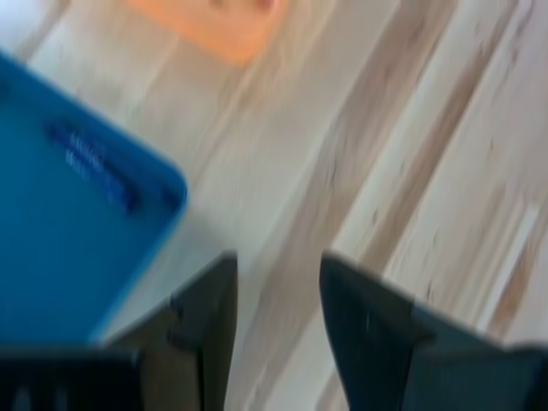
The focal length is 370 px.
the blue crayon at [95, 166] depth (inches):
10.2
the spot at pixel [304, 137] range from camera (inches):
11.3
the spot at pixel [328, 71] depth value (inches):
11.6
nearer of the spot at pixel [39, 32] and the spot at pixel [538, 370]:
spot at pixel [538, 370]
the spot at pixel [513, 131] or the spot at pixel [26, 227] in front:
spot at pixel [26, 227]
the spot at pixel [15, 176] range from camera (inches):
10.1
